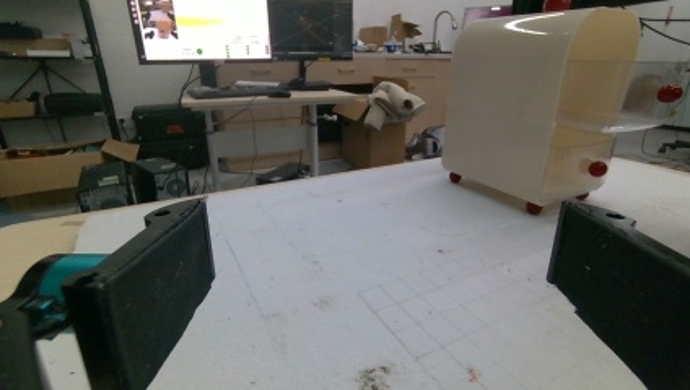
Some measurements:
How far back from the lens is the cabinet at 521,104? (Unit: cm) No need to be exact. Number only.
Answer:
38
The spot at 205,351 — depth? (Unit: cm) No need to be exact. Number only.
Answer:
21
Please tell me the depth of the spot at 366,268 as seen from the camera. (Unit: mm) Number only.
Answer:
308
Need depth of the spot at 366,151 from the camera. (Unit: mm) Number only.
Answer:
2492
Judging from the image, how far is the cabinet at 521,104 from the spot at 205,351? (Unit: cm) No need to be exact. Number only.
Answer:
38
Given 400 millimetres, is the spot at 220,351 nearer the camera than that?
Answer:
yes
